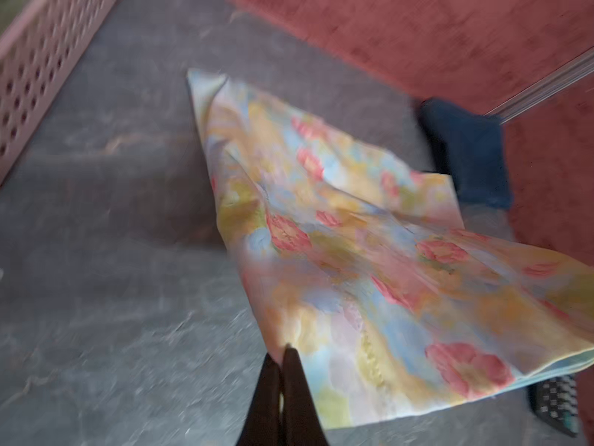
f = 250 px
The image puts the spot at (147, 235) at a depth of 22.1 cm.
From the look of it, the spot at (317, 359) is 11.5 cm from the camera.
The real-world distance between the spot at (444, 414) and the spot at (87, 28) is approximately 58.1 cm.
The range from the camera to the spot at (87, 28) is 22.8 cm.
Measured from the camera, the spot at (20, 279) is 16.9 cm away.
The spot at (444, 414) sits 34.3 cm from the camera.
